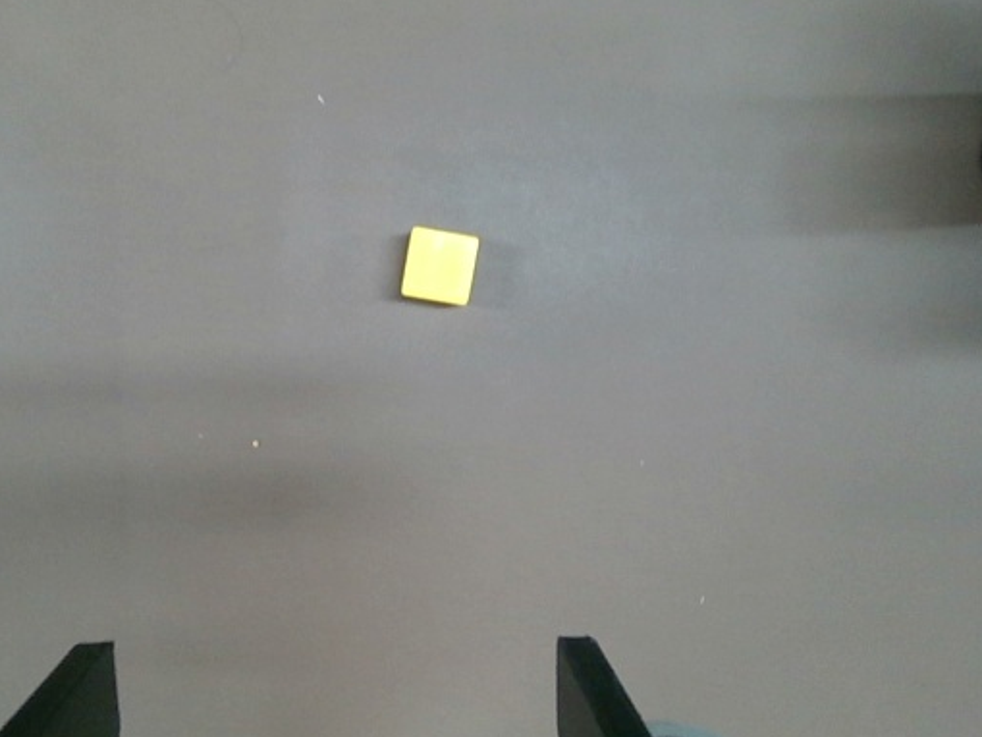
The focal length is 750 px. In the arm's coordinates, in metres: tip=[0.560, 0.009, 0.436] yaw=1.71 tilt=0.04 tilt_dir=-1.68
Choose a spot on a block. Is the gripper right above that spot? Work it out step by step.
Block: pixel (440, 267)
Where the gripper would land: (387, 397)
Gap right in the image ≈ 0.041 m
Gap up in the image ≈ 0.100 m
Image right, in the arm's axes = (cos(yaw), sin(yaw)) = (cos(1.71), sin(1.71)) = (-0.139, 0.990)
Image up, in the arm's axes = (-sin(yaw), cos(yaw)) = (-0.990, -0.139)
Move = gap right * image right + gap up * image up = 0.041 * (-0.139, 0.990) + 0.100 * (-0.990, -0.139) = (-0.105, 0.027) m
Goal = tip + move = (0.560, 0.009) + (-0.105, 0.027) = (0.455, 0.036) m
Distance to move = sqrt((-0.105)^2 + 0.027^2) = 0.108 m
Lined up (within 0.02 m)? 0.108 >= 0.02, so no
